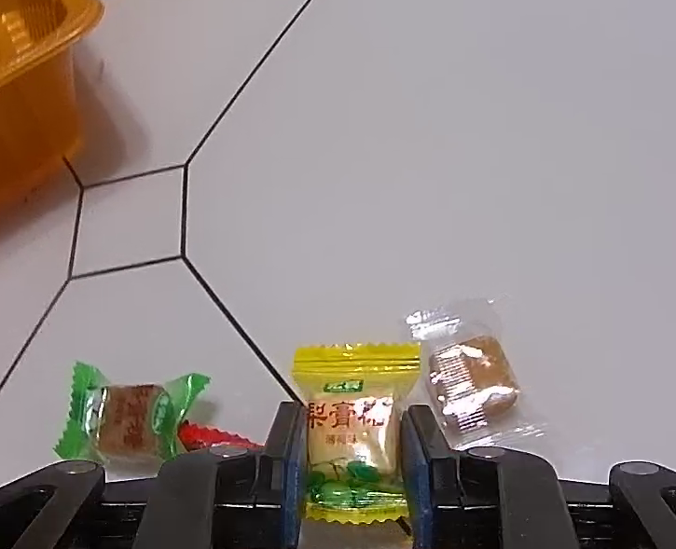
1. So how far away from us is the spot at column 54, row 320 in this picture? Roughly is fine.
23 centimeters
2. What's the z-distance of the spot at column 507, row 234 from the camera? Roughly is fine.
23 centimeters
3. Could you estimate how far the spot at column 222, row 244 is from the camera? Roughly is fine.
24 centimeters
4. The spot at column 609, row 124 further away than the spot at column 253, row 31?
no
5. Work out how far the spot at column 24, row 333 is from the camera's viewpoint. Roughly is fine.
23 centimeters
6. Estimate how far from the lens the spot at column 533, row 222 is. Roughly is fine.
23 centimeters
